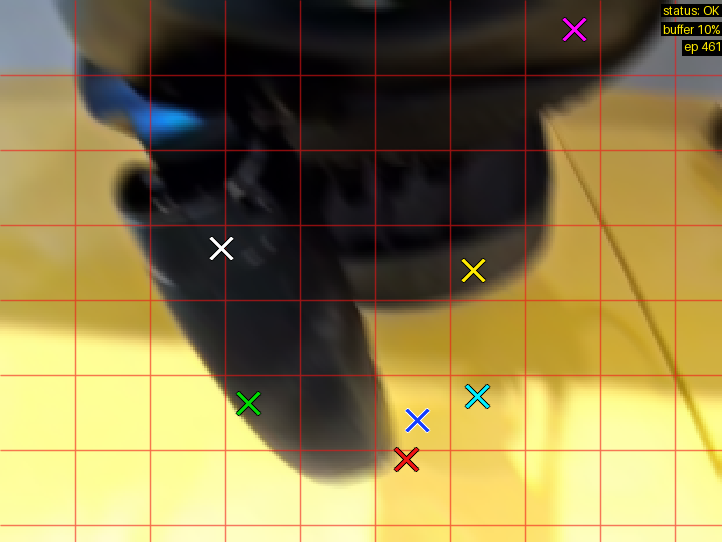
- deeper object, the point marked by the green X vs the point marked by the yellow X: point marked by the yellow X
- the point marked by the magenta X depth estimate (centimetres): 4.4
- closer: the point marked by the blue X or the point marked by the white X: point marked by the white X
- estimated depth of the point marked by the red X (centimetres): 15.2
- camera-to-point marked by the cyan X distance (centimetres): 16.7
